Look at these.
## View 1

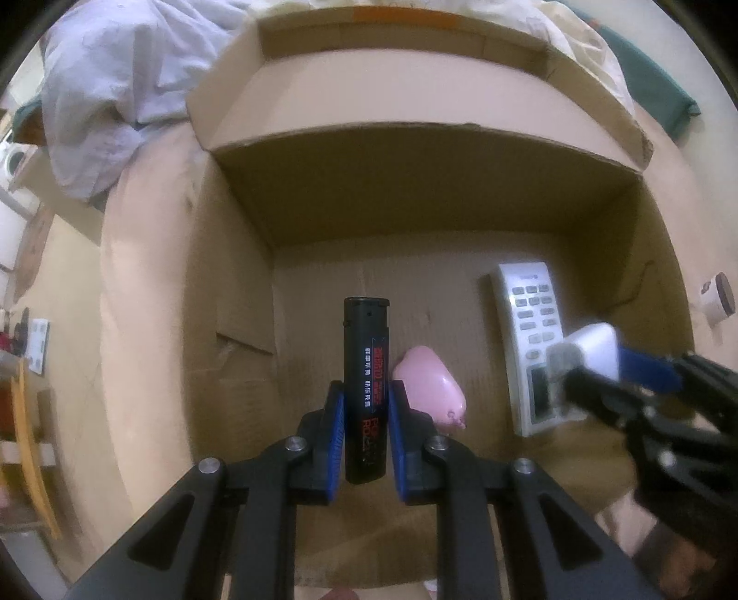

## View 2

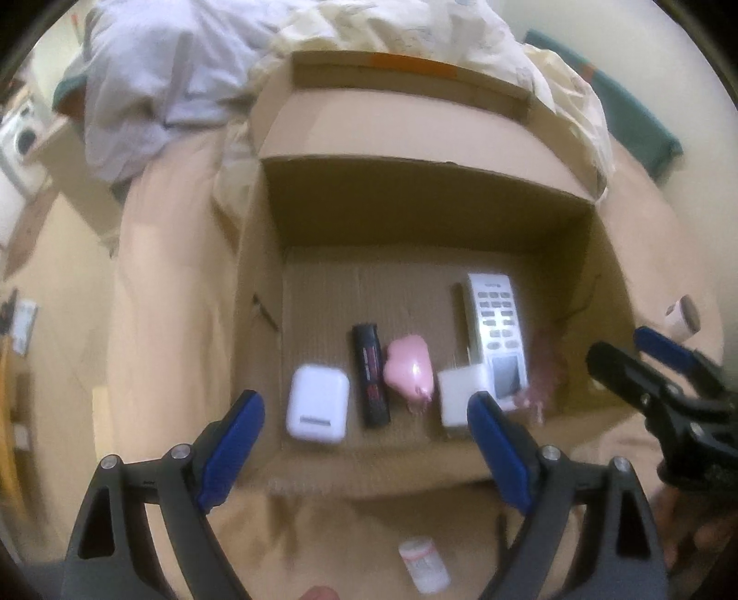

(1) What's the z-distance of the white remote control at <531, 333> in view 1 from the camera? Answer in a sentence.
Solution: From the lens, the white remote control at <531, 333> in view 1 is about 0.172 meters away.
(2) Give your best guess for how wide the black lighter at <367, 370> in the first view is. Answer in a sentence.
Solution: The black lighter at <367, 370> in the first view is roughly 0.018 meters across.
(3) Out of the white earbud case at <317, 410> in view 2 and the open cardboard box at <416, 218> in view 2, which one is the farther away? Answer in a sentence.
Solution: Seen from the camera, of the white earbud case at <317, 410> in view 2 and the open cardboard box at <416, 218> in view 2 the further one is the open cardboard box.
